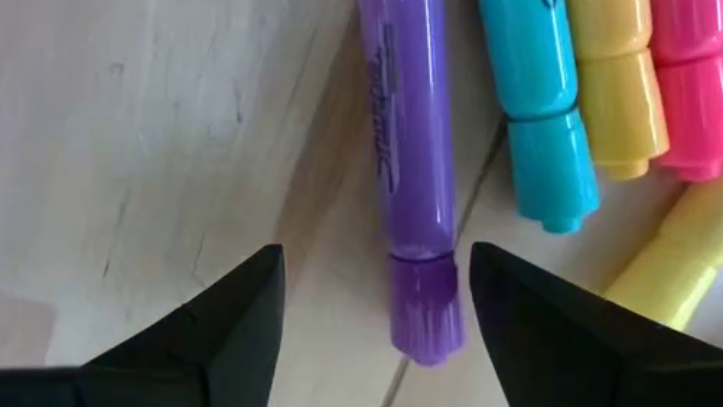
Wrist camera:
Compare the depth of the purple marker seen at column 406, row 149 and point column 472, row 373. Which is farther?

Point column 472, row 373

